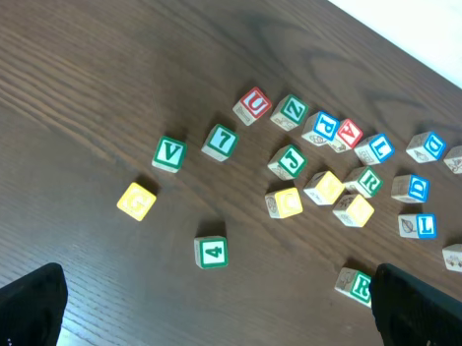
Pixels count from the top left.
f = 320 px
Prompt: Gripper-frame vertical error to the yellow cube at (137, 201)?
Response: 10.3 cm down.

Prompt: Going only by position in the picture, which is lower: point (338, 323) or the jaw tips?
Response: Point (338, 323).

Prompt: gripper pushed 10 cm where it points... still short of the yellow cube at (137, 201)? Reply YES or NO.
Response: YES.

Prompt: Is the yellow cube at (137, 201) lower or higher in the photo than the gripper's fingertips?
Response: Higher.

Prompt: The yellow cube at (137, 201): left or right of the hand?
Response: Left.

